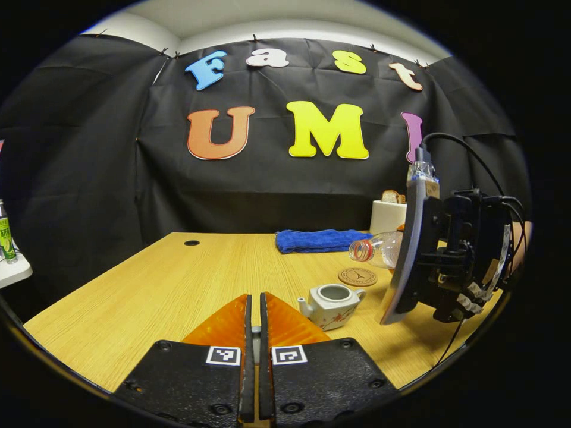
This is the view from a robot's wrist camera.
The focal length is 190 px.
The surface at (323, 223) — depth? No need to be exact.
78 cm.

Estimate how far from the lens the surface at (160, 117) is. No need to be exact.
65 cm.

Is the surface at (332, 182) further away from the camera than the surface at (176, 288)?
Yes.

